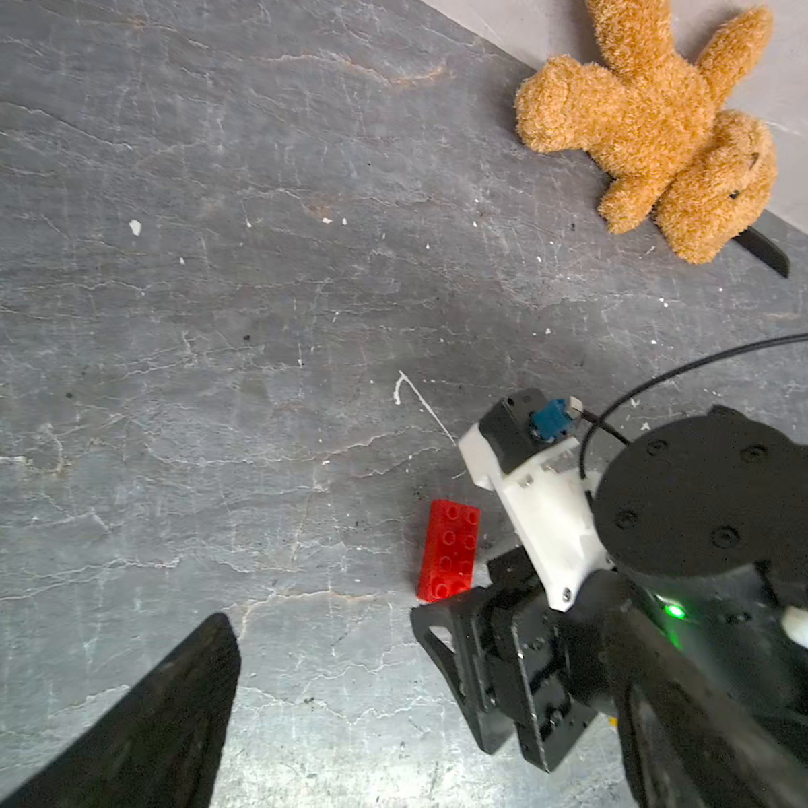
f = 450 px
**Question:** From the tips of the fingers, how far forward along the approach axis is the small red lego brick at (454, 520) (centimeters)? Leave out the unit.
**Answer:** 18.1

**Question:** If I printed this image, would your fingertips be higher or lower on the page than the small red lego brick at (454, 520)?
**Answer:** lower

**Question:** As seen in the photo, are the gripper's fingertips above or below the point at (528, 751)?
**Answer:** above

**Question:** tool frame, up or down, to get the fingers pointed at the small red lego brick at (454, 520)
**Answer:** down

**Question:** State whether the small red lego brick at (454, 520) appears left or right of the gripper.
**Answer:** right

